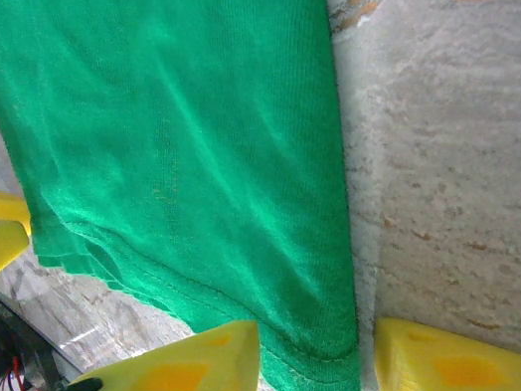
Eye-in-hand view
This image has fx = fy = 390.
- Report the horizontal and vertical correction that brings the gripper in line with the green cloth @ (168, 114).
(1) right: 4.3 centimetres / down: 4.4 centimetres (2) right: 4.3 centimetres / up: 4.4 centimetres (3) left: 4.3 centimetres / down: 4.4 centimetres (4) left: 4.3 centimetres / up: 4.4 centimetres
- (4)
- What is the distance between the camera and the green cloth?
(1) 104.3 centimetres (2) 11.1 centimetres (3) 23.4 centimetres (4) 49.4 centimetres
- (2)
